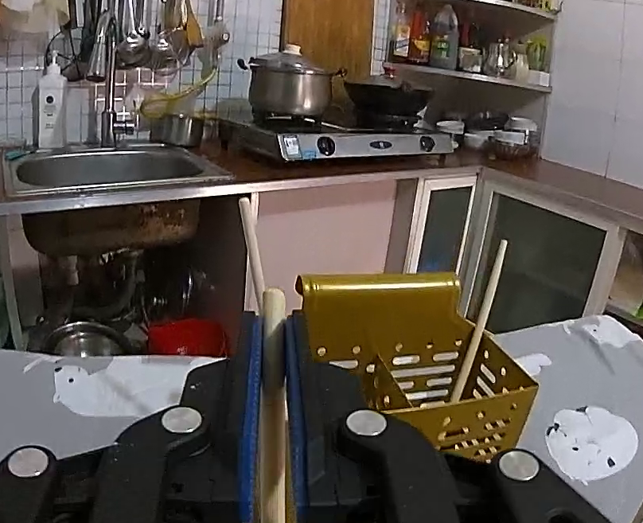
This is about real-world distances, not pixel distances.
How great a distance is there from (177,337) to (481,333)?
115.2cm

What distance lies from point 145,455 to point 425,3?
217.1cm

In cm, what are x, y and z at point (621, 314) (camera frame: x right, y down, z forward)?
(96.6, 19.5, 136.3)

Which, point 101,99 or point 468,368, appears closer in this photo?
point 468,368

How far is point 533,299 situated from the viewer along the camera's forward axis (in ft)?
5.269

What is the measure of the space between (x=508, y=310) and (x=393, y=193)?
2.070 ft

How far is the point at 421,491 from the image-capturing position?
64mm

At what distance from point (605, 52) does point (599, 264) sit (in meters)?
0.965

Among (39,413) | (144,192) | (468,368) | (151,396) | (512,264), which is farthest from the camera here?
(512,264)

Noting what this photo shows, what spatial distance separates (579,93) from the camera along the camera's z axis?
1.817 metres

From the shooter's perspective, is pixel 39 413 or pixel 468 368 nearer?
pixel 468 368

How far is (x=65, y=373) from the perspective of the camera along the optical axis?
0.396 metres

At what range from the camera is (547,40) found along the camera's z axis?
1846mm

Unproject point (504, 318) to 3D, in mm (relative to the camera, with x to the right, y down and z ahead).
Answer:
(672, 217, 1718)

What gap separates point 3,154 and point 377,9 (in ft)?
5.069

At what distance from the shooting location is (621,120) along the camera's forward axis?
1698mm

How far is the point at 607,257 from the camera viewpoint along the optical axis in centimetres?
133.5

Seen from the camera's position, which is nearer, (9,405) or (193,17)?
(9,405)

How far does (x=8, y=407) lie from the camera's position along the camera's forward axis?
13.36 inches

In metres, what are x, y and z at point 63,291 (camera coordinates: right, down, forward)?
(-0.820, 0.114, 1.422)

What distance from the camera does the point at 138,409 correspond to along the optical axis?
0.379m

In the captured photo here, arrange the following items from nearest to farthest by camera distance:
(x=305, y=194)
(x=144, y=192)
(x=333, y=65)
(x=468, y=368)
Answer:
(x=468, y=368), (x=144, y=192), (x=305, y=194), (x=333, y=65)

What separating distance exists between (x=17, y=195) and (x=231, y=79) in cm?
93.8
